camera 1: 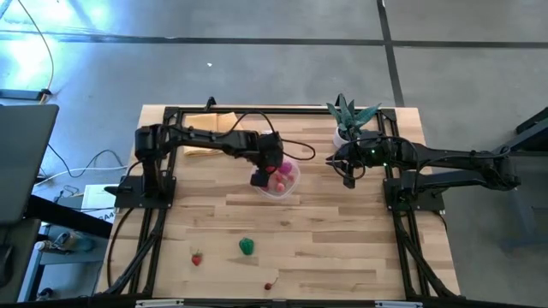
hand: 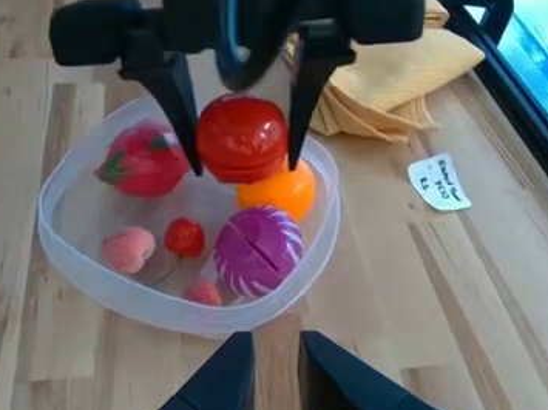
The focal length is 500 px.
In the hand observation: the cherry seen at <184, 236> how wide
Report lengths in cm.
Around 2.6 cm
